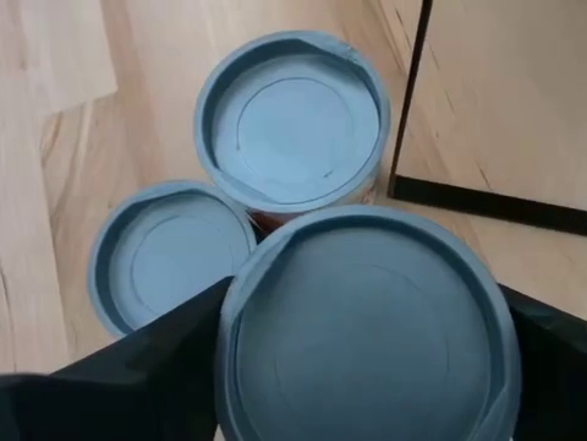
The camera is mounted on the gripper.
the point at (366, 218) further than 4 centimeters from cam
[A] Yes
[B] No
A
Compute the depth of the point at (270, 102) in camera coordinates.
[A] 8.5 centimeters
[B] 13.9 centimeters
B
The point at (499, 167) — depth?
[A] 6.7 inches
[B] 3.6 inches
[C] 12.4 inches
A
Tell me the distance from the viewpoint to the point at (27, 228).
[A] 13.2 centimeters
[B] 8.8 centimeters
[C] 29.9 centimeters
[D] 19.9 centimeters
D
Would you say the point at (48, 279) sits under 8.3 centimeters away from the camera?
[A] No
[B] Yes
A
